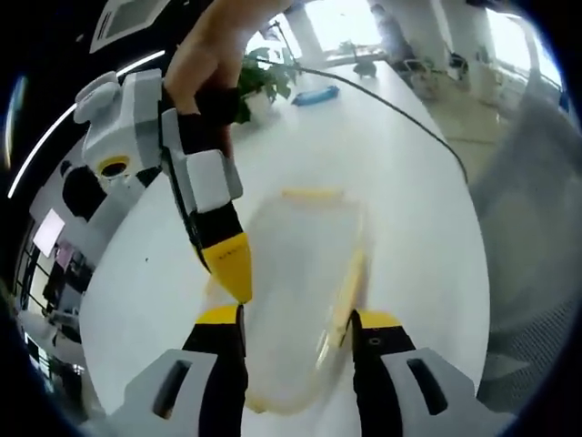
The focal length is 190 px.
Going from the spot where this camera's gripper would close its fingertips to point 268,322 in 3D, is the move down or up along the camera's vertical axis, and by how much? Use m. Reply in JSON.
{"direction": "down", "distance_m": 0.057}

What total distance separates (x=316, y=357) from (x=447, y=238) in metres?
0.184

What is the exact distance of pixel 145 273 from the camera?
32.3cm

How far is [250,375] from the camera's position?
0.146 m

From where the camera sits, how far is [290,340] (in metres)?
0.163

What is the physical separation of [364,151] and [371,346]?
31.6 cm

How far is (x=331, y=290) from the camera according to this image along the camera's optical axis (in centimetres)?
18.3

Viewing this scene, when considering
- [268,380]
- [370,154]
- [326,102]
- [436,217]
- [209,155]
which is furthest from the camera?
[326,102]

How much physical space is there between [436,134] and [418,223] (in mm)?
238

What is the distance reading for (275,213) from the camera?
11.28 inches

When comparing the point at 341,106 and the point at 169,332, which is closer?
the point at 169,332

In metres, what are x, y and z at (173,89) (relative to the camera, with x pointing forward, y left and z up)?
(0.082, 0.077, 0.082)

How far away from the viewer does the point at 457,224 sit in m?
0.167

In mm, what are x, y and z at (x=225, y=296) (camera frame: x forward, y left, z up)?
(222, 90, -97)

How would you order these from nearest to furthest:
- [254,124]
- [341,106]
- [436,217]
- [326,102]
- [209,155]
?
[209,155]
[436,217]
[341,106]
[326,102]
[254,124]

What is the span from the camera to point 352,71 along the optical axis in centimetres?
93.0

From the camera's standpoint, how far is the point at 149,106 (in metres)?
0.074

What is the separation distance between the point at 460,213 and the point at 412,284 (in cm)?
11.5

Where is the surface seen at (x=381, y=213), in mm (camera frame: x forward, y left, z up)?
(221, -104, 9)

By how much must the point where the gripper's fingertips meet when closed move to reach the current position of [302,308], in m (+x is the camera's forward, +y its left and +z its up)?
(0.058, -0.009, -0.038)

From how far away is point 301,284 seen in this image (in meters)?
0.200

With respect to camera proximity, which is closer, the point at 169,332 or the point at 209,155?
the point at 209,155

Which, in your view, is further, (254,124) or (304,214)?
(254,124)

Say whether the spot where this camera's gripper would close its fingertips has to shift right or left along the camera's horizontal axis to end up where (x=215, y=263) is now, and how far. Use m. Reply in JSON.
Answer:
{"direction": "left", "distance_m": 0.042}

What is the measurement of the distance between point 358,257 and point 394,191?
0.108m

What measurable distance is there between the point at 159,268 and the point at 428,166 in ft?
1.708

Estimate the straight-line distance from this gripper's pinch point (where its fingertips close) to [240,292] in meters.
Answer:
0.036
